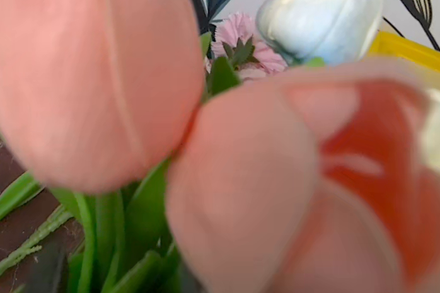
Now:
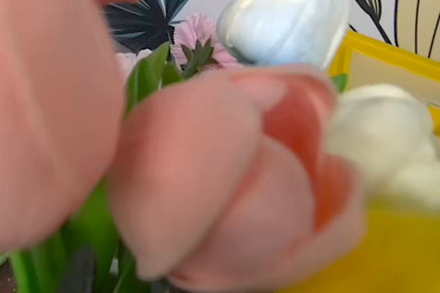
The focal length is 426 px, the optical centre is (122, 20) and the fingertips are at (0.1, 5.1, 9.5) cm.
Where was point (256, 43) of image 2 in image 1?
[298, 37]
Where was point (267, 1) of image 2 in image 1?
out of view
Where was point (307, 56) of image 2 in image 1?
[346, 49]
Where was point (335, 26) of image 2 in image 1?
[370, 20]
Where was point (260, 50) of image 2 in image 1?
[302, 43]
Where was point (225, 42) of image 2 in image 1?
[267, 36]
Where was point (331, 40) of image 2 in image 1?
[366, 34]
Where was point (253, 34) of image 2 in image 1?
[296, 29]
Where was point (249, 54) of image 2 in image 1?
[291, 47]
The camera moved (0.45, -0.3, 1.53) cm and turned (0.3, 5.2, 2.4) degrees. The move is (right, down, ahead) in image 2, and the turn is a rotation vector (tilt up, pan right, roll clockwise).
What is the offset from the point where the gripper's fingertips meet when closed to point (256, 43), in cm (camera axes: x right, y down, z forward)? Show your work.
Same point in image 1: (298, 37)
Lens distortion: small
Corrected for the turn = (298, 37) rotated by (-0.3, -5.2, -2.4) degrees = (255, 32)
Disparity in y = 32 − 43 = -11 px
Pixels from centre = 32 − 20 = 12 px
Depth = (focal length × move down − pixels from centre × move ahead) / disparity = (426 × (-0.3) − 12 × 1.53) / (-11) = (-127.8 − 18.36) / (-11) = -146.16 / (-11) = 13.3 cm
Right of the camera = (x − centre x) × depth / focal length = (256 − 122) × 13.3 / 426 = 4.2 cm
Down from the camera = (y − centre y) × depth / focal length = (43 − 20) × 13.3 / 426 = 0.7 cm
From the fingertips = (right, down, depth) − fingertips = (4.2, 0.7, 13.3) − (0.1, 5.1, 9.5) = (4.1, -4.4, 3.8) cm
Between the fingers? no
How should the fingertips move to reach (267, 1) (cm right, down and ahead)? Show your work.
Same point in image 1: out of view, so can't triangulate
Depth by eye ≈ 12.7 cm
Right of the camera = (x − centre x) × depth / focal length = (267 − 122) × 12.7 / 426 = 4.3 cm
Down from the camera = (y − centre y) × depth / focal length = (1 − 20) × 12.7 / 426 = -0.6 cm
From the fingertips = (right, down, depth) − fingertips = (4.3, -0.6, 12.7) − (0.1, 5.1, 9.5) = (4.2, -5.7, 3.2) cm
Between the fingers? no
